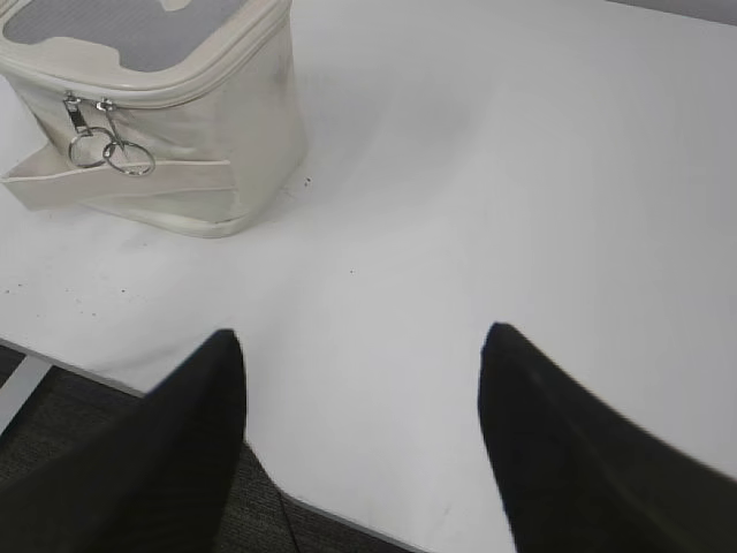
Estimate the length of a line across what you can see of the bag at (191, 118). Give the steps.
Actual size ≈ 17.7 cm
Edge pixels: (36, 118), (301, 118)
Apparent size = 301 - 36 = 265 px
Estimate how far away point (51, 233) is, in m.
0.433
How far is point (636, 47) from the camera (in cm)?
55.7
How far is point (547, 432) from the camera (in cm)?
8.5
